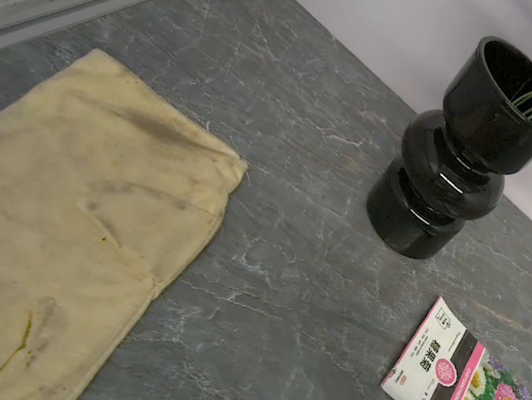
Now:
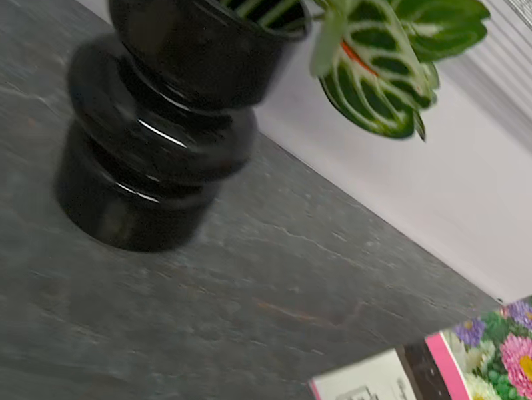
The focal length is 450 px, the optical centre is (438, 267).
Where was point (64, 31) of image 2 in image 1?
[361, 91]
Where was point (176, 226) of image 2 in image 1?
[436, 243]
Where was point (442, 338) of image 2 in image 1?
moved
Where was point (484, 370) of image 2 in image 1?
moved
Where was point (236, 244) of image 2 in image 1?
[461, 257]
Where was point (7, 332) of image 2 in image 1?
[354, 304]
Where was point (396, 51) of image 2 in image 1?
out of view
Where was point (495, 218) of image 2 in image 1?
out of view
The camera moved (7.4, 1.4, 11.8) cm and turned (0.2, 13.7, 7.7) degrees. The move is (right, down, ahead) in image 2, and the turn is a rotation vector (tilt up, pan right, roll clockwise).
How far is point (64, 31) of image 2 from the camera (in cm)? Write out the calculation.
Match in image 1: (361, 91)
Lens distortion: small, but non-square pixels can throw off triangulation
Estimated depth ≈ 37.4 cm
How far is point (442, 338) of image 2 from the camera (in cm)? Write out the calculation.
Match in image 1: it moved, so can't triangulate
Estimated depth ≈ 18.4 cm
